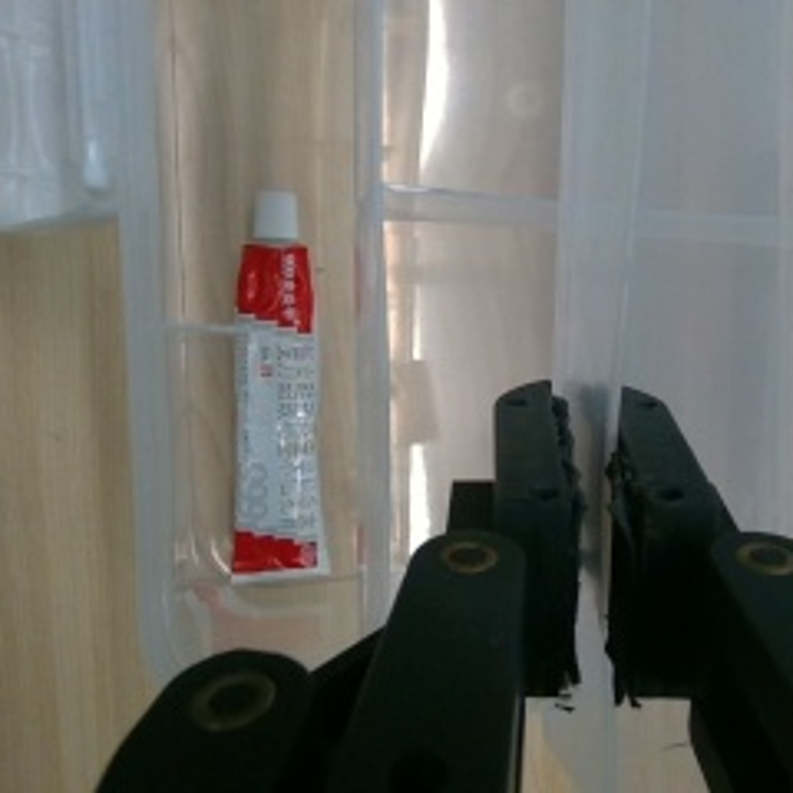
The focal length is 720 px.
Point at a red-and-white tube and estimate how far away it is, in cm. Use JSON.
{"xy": [269, 388], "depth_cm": 21.7}
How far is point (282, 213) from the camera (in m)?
0.215
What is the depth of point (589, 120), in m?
0.113
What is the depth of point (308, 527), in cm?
22.7
